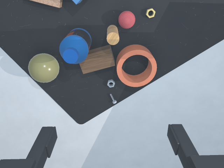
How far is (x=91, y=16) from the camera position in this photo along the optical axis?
1.495 ft

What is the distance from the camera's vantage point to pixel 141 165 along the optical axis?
0.702 m

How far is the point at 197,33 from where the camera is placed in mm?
477

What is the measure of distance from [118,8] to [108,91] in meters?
0.229

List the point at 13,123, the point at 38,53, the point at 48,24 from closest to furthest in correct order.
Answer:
the point at 48,24, the point at 38,53, the point at 13,123

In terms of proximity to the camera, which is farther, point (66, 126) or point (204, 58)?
point (66, 126)

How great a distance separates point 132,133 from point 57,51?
35.7cm

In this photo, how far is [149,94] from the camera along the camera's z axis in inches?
22.07

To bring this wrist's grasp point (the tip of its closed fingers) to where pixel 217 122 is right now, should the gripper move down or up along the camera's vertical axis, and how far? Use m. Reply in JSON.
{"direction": "down", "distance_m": 0.095}

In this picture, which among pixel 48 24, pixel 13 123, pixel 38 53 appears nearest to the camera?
pixel 48 24

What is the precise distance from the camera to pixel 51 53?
0.497 m

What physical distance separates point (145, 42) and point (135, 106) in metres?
0.200

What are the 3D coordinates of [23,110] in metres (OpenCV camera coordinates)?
(-0.276, 0.081, 0.581)

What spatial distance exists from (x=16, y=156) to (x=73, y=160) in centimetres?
20.7

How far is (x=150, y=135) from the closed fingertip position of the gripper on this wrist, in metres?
0.541

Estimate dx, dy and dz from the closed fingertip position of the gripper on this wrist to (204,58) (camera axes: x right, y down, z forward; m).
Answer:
(0.253, -0.103, 0.380)

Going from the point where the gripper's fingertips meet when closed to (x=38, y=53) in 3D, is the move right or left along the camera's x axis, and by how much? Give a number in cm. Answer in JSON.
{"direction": "left", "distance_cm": 19.6}

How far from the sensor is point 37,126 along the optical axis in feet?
2.006

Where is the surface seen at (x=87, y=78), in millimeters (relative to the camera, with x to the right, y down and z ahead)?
(-71, -15, 531)

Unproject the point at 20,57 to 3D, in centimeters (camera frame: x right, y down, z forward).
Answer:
(-24.6, -7.1, 50.1)

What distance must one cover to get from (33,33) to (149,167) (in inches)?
23.87

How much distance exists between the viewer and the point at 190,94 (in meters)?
0.563

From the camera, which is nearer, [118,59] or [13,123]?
[118,59]

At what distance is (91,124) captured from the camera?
24.04 inches

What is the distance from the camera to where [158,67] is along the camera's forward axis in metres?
0.518

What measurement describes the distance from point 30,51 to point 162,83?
1.235ft
